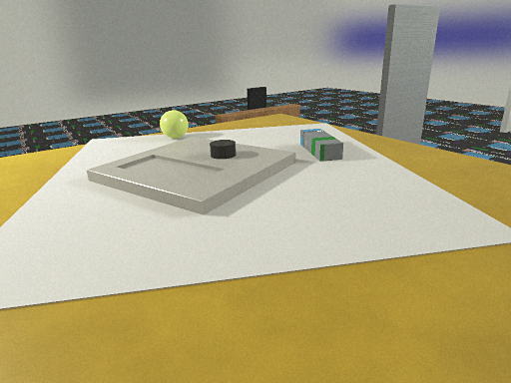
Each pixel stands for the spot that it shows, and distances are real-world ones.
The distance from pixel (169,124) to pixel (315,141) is 23 centimeters.
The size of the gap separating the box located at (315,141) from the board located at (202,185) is 3 centimeters.
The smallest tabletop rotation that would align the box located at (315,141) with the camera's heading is 9 deg.
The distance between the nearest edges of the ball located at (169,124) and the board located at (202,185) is 4 centimeters.
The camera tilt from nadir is 68 deg.
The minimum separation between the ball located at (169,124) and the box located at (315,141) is 18 centimeters.
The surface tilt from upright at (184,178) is 86 deg.
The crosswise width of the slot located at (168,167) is 5 centimeters.
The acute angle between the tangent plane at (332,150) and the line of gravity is 0 deg.
